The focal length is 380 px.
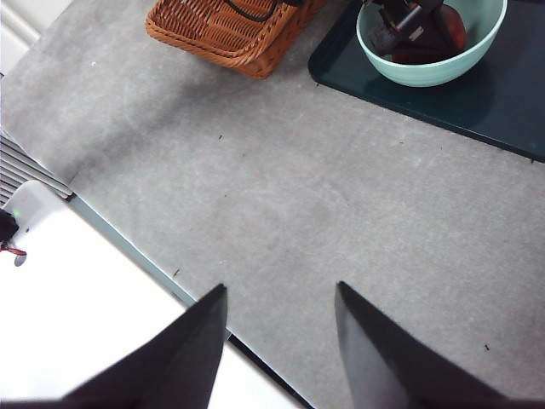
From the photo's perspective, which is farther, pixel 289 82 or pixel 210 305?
pixel 289 82

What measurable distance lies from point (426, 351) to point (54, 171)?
552 mm

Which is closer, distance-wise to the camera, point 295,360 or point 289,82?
point 295,360

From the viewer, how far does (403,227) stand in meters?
0.322

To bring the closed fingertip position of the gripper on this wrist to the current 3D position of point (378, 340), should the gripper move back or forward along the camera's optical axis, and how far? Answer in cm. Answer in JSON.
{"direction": "back", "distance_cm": 3.8}

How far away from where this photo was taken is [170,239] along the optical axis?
0.402 metres

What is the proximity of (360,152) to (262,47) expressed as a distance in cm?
14.3

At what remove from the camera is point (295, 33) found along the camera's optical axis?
0.442m

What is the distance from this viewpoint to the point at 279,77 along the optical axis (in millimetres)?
441

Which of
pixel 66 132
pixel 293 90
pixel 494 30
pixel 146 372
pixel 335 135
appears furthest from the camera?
pixel 66 132

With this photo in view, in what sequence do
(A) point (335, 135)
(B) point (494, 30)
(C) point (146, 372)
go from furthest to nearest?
(A) point (335, 135) > (B) point (494, 30) > (C) point (146, 372)

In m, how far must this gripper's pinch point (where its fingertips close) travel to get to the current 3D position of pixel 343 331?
0.024

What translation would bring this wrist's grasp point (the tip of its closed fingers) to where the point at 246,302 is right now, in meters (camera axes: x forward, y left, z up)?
(0.220, 0.030, -0.059)

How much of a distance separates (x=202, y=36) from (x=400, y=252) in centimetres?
38.3

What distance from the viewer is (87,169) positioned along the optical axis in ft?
1.624

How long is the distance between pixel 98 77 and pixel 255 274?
1.364 feet

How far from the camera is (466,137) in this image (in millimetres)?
334

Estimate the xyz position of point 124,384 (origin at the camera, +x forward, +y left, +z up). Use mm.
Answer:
(71, 28, -33)

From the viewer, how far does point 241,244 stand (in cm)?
37.0

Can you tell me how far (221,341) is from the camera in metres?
0.113

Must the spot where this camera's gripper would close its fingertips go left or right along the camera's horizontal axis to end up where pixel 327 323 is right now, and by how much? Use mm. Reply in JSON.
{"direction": "right", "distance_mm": 38}

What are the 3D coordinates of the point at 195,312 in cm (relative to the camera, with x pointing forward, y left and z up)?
(10.0, 2.2, -2.8)

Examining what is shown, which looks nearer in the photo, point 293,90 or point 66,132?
point 293,90

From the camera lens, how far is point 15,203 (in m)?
0.518

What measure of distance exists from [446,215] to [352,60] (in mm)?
199

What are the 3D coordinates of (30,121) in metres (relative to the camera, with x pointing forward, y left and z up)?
(0.589, 0.381, 0.126)

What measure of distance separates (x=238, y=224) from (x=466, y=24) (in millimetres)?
285
